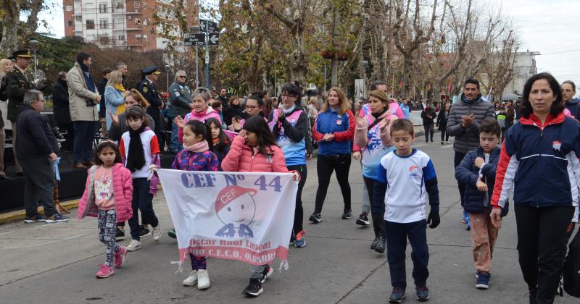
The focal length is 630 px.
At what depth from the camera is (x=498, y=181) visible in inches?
187

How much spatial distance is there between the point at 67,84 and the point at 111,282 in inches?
283

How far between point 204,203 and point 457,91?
213ft

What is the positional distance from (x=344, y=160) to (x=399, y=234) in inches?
126

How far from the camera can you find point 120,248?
6.57 metres

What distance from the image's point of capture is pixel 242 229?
568 centimetres

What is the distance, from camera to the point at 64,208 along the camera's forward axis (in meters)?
10.2

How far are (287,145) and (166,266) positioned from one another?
78.7 inches

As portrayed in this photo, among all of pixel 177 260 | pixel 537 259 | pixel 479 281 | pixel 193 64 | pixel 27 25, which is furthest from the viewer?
pixel 193 64

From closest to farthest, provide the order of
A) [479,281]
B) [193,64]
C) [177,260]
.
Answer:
[479,281] → [177,260] → [193,64]

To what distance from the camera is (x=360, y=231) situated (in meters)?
8.23

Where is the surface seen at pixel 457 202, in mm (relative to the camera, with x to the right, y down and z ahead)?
(2752, 826, 10281)

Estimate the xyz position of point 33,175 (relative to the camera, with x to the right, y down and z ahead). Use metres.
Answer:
(-3.81, 0.35, 9.32)

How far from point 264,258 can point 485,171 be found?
2.17 m

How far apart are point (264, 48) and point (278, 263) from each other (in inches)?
1012

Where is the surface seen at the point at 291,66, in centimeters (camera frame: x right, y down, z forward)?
(4, -307, 2241)

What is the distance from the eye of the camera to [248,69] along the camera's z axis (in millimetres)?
34188

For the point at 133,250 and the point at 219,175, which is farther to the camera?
the point at 133,250

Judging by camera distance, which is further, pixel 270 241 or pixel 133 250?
pixel 133 250

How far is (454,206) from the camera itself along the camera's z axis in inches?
389

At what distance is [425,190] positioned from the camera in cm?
534

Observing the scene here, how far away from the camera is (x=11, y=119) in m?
10.6

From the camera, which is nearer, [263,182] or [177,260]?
[263,182]
